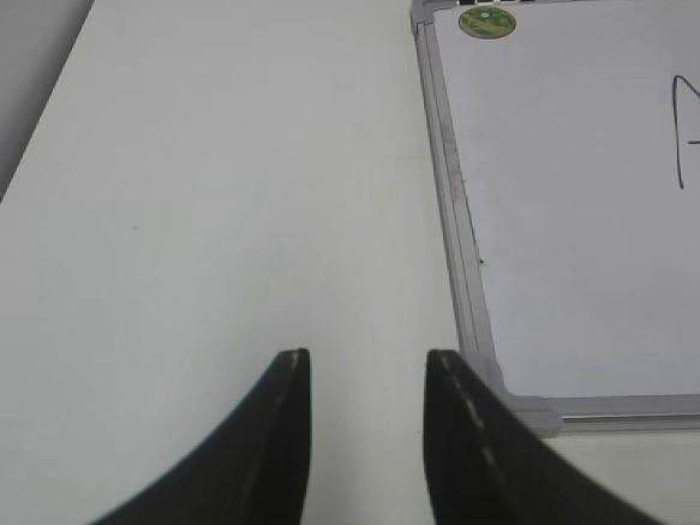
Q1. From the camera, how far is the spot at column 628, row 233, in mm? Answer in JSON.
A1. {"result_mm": 424}

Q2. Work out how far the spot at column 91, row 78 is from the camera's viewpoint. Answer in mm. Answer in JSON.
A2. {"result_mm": 546}

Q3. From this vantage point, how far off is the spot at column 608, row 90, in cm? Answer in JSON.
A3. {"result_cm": 51.7}

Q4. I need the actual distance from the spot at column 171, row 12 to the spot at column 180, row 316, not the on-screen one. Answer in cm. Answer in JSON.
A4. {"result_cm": 37.6}

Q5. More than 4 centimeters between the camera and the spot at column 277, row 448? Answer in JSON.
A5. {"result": true}

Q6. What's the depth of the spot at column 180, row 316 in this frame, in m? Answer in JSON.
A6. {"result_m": 0.393}

